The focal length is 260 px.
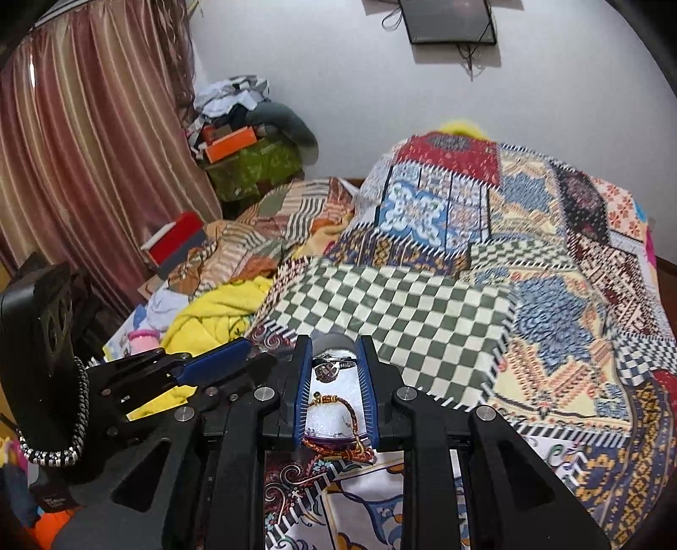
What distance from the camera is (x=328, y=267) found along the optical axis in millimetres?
307

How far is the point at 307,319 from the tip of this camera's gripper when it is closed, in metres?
0.147

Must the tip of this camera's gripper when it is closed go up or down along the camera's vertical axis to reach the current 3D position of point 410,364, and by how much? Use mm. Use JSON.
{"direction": "down", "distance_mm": 36}

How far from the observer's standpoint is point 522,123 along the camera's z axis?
31.33 inches

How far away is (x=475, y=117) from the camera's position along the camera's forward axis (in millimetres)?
918

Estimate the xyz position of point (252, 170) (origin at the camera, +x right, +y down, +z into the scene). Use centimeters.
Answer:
(-42.2, -59.5, 129.3)

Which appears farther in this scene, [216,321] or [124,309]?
[124,309]

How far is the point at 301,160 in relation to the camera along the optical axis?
1617 millimetres

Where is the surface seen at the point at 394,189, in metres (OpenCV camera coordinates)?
(0.119, -0.168, 0.457)

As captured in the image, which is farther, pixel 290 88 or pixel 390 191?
pixel 290 88

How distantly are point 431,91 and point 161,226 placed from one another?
1723 millimetres

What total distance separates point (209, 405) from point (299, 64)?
161.7cm

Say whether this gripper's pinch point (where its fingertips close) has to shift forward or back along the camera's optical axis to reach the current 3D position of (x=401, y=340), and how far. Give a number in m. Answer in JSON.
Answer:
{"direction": "forward", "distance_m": 0.097}

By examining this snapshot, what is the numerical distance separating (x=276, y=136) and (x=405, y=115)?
73.6 centimetres

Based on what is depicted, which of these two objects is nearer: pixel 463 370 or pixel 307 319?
pixel 463 370

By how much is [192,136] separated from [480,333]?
1.850 metres

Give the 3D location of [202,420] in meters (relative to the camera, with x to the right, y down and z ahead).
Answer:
(-0.040, 0.044, 0.066)

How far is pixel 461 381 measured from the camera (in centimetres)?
17.6

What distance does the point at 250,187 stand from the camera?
136.4 centimetres

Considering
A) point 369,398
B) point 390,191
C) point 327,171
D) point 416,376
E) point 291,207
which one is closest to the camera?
point 369,398

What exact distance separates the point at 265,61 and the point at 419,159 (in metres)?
1.383

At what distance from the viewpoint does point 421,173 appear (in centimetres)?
47.7

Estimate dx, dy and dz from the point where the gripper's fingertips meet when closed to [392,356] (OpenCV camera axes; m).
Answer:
(0.054, 0.032, 0.093)

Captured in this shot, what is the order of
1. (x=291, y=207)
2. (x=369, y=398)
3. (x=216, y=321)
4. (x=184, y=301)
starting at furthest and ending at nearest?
(x=291, y=207), (x=184, y=301), (x=216, y=321), (x=369, y=398)

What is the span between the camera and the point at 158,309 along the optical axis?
638 mm

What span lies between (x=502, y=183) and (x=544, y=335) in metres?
0.409

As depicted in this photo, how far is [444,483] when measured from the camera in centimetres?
4.2
